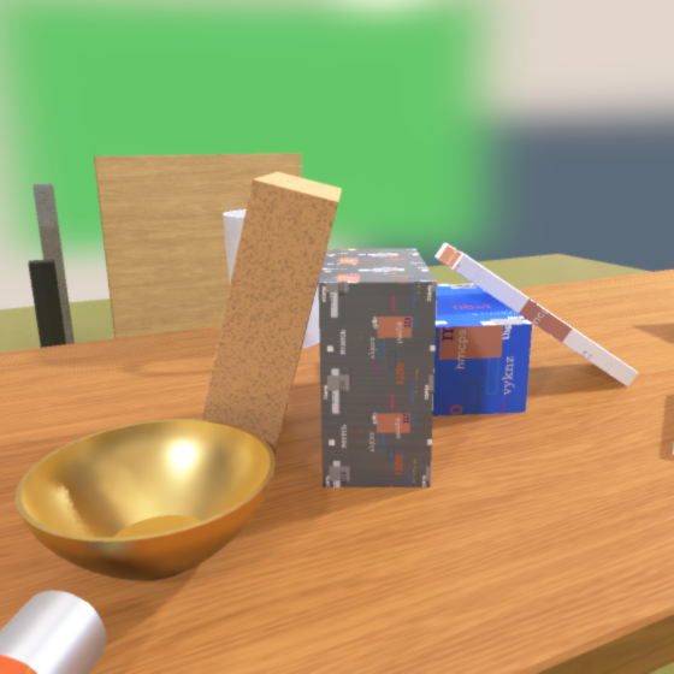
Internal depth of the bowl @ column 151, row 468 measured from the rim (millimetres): 39
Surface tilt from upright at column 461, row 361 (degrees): 0
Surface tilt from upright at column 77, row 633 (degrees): 36
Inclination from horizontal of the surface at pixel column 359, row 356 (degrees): 90
